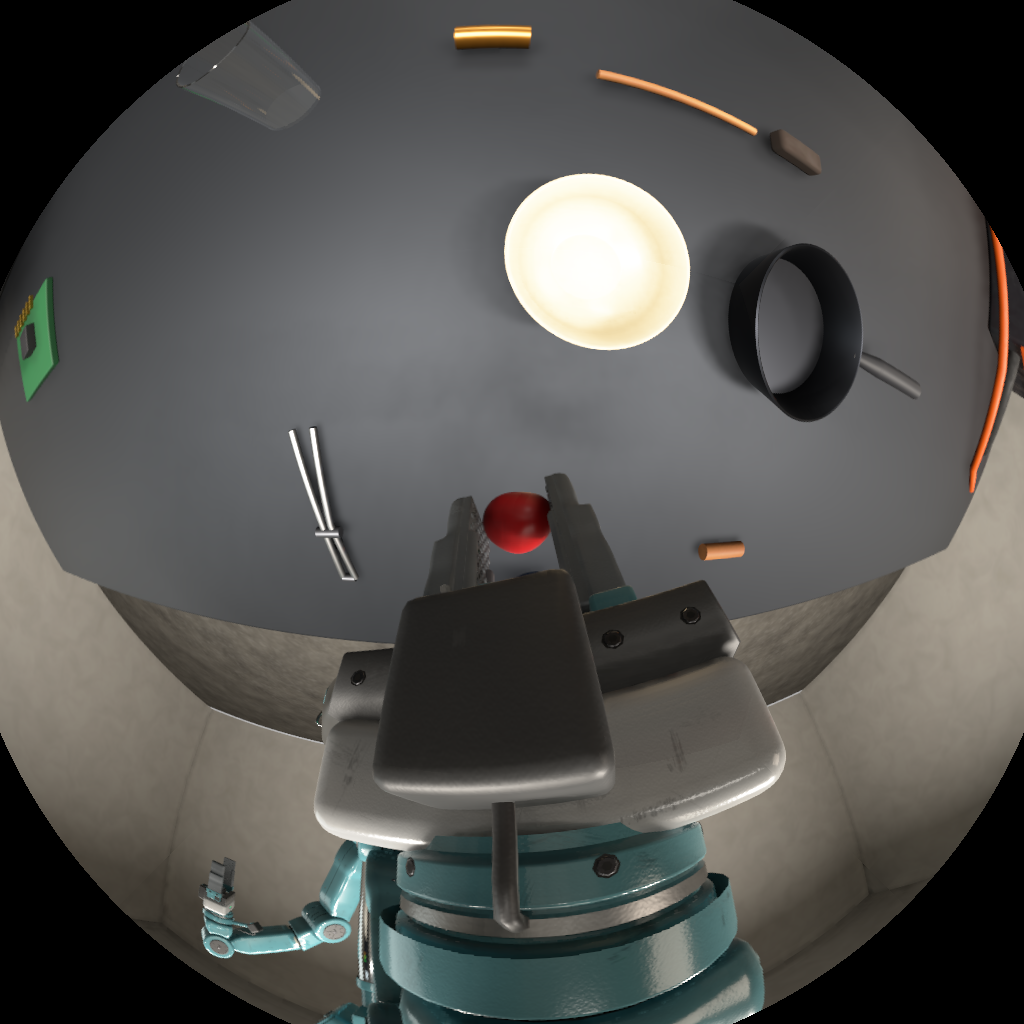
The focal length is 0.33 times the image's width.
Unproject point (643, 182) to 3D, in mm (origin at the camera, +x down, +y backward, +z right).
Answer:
(-251, -153, 100)

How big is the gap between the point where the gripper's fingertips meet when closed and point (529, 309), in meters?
0.121

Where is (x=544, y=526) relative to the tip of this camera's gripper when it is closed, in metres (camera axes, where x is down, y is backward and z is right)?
(0.007, 0.010, 0.013)

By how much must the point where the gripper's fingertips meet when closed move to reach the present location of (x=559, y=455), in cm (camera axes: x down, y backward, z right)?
(-4.8, -12.8, 4.0)

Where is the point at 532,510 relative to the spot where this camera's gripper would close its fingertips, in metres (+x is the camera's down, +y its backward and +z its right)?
(0.000, 0.015, 0.007)

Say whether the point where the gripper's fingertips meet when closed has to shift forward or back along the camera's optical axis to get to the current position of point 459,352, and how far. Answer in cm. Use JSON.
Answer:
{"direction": "forward", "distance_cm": 7.5}

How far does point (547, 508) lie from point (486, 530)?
30 millimetres

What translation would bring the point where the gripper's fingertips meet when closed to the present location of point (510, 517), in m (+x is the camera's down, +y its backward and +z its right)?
(0.003, 0.013, -0.002)

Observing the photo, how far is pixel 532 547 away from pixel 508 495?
2.7 centimetres

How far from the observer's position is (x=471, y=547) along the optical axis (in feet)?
0.397

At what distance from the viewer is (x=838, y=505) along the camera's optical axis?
1.096ft

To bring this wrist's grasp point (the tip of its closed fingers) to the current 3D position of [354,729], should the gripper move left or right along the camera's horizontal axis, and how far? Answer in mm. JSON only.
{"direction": "left", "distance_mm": 36}

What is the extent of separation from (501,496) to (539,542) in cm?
2.7

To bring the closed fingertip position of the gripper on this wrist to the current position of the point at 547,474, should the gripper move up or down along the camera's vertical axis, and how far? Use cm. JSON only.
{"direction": "up", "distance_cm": 3.2}

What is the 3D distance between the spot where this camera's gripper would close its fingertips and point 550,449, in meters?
0.138

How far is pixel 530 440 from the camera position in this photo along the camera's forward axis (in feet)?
0.909

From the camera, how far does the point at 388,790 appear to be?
1.21 inches

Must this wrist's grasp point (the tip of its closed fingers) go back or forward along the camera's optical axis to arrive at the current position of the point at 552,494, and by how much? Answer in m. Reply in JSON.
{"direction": "back", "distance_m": 0.024}

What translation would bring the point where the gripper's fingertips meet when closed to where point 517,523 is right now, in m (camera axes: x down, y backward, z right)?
(0.006, 0.014, 0.001)

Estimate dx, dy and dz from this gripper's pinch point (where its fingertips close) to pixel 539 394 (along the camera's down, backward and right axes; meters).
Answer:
(-0.092, -0.097, 0.020)
